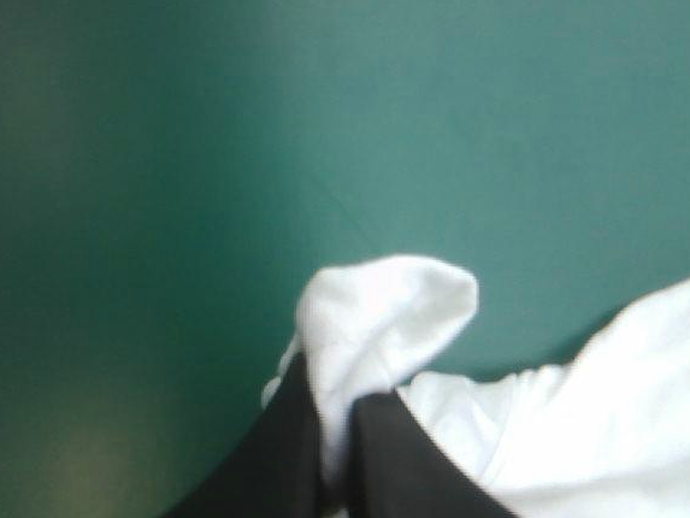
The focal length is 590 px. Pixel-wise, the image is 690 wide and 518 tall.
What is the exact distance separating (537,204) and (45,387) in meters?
0.271

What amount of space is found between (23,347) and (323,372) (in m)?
0.257

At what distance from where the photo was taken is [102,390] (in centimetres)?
30.3

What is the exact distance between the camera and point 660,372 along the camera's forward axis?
0.966ft

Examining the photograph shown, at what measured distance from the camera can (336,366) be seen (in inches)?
4.19

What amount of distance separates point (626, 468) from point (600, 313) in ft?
0.242

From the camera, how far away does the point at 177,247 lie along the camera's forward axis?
31.3 centimetres

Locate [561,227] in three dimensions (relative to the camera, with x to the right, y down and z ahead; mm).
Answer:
(114, -17, 317)

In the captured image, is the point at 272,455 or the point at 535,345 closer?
the point at 272,455

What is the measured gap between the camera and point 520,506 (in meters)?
0.278

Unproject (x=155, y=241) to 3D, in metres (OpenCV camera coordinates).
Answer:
(-0.100, -0.009, 0.314)

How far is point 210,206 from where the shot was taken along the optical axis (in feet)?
1.038

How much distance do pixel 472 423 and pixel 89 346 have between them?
0.194m

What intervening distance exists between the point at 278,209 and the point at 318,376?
0.220m

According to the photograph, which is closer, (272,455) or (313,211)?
(272,455)

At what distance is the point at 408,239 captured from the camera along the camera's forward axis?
0.316m

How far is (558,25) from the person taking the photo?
33.2 cm

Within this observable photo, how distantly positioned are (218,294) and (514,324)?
154 millimetres

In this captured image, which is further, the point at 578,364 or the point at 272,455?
the point at 578,364

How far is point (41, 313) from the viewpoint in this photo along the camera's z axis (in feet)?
1.009

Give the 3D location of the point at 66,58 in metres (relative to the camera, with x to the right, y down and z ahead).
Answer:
(-0.154, -0.111, 0.326)
